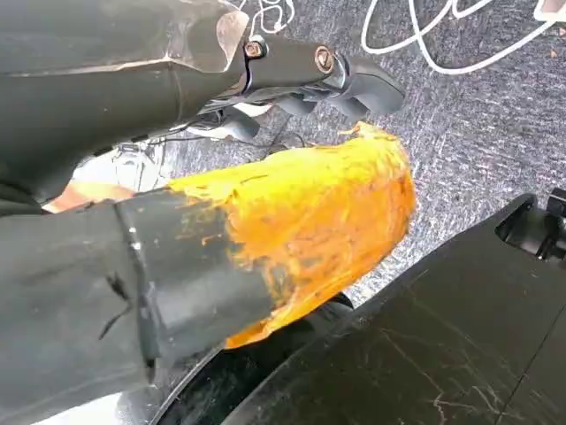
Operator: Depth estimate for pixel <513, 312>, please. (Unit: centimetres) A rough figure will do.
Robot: about 11 centimetres
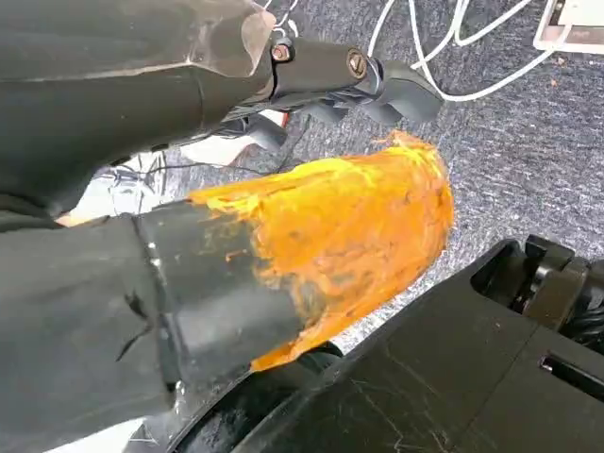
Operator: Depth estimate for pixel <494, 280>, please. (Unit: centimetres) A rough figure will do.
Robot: about 20 centimetres
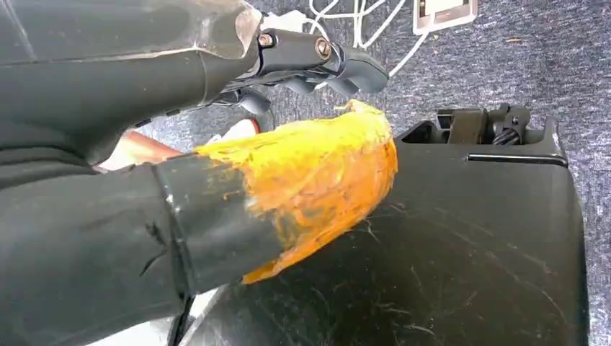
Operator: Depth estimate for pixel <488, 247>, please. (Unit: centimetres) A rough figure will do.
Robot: about 9 centimetres
